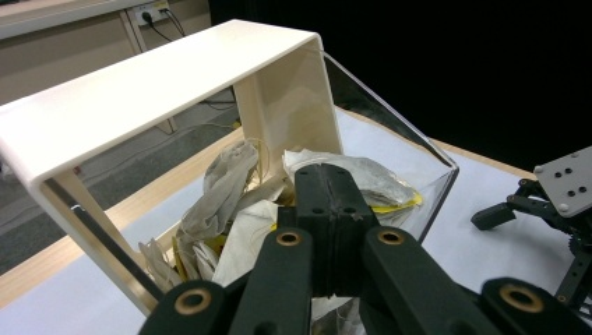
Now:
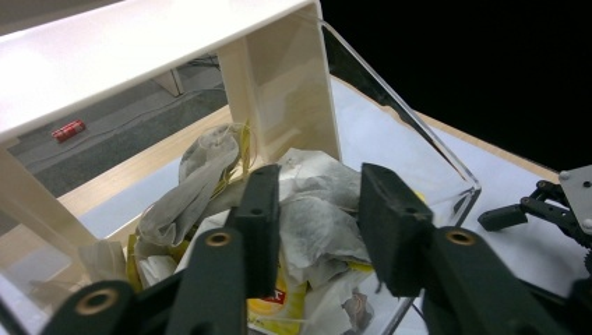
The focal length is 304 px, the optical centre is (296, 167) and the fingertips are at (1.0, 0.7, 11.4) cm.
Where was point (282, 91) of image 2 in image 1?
[286, 111]
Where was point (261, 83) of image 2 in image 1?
[270, 106]
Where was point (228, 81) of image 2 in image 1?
[242, 107]
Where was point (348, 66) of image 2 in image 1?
[341, 83]
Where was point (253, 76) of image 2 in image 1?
[262, 101]
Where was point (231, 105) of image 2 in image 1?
[244, 127]
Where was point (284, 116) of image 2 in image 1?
[288, 133]
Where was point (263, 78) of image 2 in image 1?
[272, 102]
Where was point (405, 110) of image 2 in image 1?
[392, 113]
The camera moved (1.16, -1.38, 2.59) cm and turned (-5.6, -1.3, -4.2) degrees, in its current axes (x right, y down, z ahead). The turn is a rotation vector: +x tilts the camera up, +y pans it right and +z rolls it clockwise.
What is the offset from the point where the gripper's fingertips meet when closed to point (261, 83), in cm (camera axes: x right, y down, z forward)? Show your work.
Match in image 1: (270, 106)
Lens distortion: small
Corrected for the turn = (270, 106) rotated by (5.6, 1.3, 4.2) degrees = (282, 73)
Disparity in x = 282 - 261 = 21 px
Pixels from centre = 282 - 296 = -14 px
Depth = (focal length * move right - pixels from centre * move ahead) / disparity = (304 * 1.16 - (-14) * 2.59) / 21 = (352.64 - (-36.26)) / 21 = 388.9 / 21 = 18.5 cm
Right of the camera = (x - centre x) * depth / focal length = (261 - 296) * 18.5 / 304 = -2.1 cm
Down from the camera = (y - centre y) * depth / focal length = (83 - 167) * 18.5 / 304 = -5.1 cm
Offset = (right, down, depth) - fingertips = (-2.1, -5.1, 18.5) - (1.0, 0.7, 11.4) = (-3.1, -5.8, 7.1) cm
Between the fingers? no
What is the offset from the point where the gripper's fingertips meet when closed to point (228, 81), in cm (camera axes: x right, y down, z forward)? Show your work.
Match in image 1: (242, 107)
Lens distortion: small
Corrected for the turn = (242, 107) rotated by (5.6, 1.3, 4.2) degrees = (254, 72)
Disparity in x = 254 - 228 = 26 px
Pixels from centre = 254 - 296 = -42 px
Depth = (focal length * move right - pixels from centre * move ahead) / disparity = (304 * 1.16 - (-42) * 2.59) / 26 = (352.64 - (-108.78)) / 26 = 461.42 / 26 = 17.7 cm
Right of the camera = (x - centre x) * depth / focal length = (228 - 296) * 17.7 / 304 = -4.0 cm
Down from the camera = (y - centre y) * depth / focal length = (81 - 167) * 17.7 / 304 = -5.0 cm
Offset = (right, down, depth) - fingertips = (-4.0, -5.0, 17.7) - (1.0, 0.7, 11.4) = (-5.0, -5.7, 6.3) cm
Between the fingers? no
